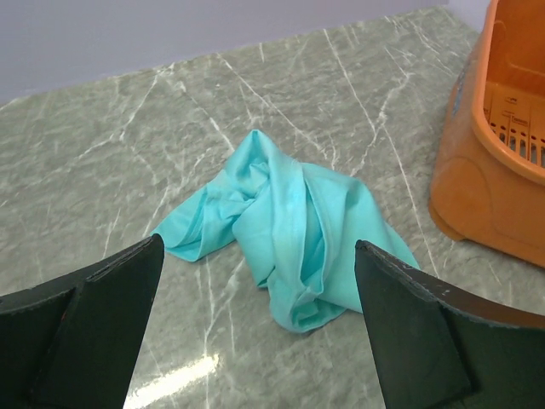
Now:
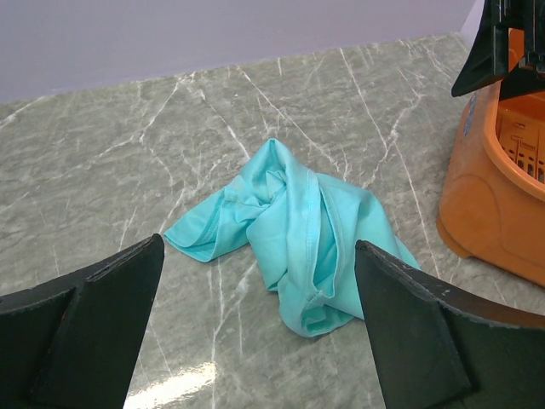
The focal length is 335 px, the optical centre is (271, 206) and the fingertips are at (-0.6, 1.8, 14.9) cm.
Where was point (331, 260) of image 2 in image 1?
[319, 254]
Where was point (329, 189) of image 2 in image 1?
[314, 180]
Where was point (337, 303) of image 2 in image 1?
[328, 296]
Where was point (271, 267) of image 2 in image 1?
[259, 263]
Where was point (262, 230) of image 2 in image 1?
[248, 226]
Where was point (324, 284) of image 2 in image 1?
[313, 280]
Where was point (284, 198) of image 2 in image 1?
[269, 192]
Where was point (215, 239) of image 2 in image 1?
[201, 237]
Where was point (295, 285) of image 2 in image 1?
[284, 282]
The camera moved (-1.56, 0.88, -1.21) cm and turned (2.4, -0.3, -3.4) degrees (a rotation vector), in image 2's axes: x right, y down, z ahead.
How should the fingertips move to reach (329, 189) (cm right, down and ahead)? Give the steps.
Match in image 1: (314, 180)
Lens distortion: small
Without the rotation = (314, 180) rotated by (-2.4, 0.3, 3.4) degrees = (317, 197)
Parallax in x = 317 - 329 = -12 px
Pixels from centre = 317 - 271 = 46 px
Depth = (focal length · move right - pixels from centre · move ahead) / parallax = (335 · (-1.56) - 46 · (-1.21)) / (-12) = (-522.6 - (-55.66)) / (-12) = -466.94 / (-12) = 38.9 cm
Right of the camera = (x - centre x) · depth / focal length = (329 - 271) · 38.9 / 335 = 6.7 cm
Down from the camera = (y - centre y) · depth / focal length = (189 - 206) · 38.9 / 335 = -2.0 cm
From the fingertips = (right, down, depth) - fingertips = (6.7, -2.0, 38.9) - (-0.6, 1.8, 14.9) = (7.3, -3.8, 24.0) cm
Between the fingers? no
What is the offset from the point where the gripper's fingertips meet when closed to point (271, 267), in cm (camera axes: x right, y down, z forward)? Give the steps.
Match in image 1: (259, 263)
Lens distortion: small
Without the rotation = (259, 263) rotated by (-2.4, 0.3, 3.4) degrees = (257, 277)
Parallax in x = 257 - 271 = -14 px
Pixels from centre = 257 - 271 = -14 px
Depth = (focal length · move right - pixels from centre · move ahead) / parallax = (335 · (-1.56) - (-14) · (-1.21)) / (-14) = (-522.6 - 16.94) / (-14) = -539.54 / (-14) = 38.5 cm
Right of the camera = (x - centre x) · depth / focal length = (271 - 271) · 38.5 / 335 = 0.0 cm
Down from the camera = (y - centre y) · depth / focal length = (267 - 206) · 38.5 / 335 = 7.0 cm
From the fingertips = (right, down, depth) - fingertips = (0.0, 7.0, 38.5) - (-0.6, 1.8, 14.9) = (0.6, 5.2, 23.6) cm
Between the fingers? no
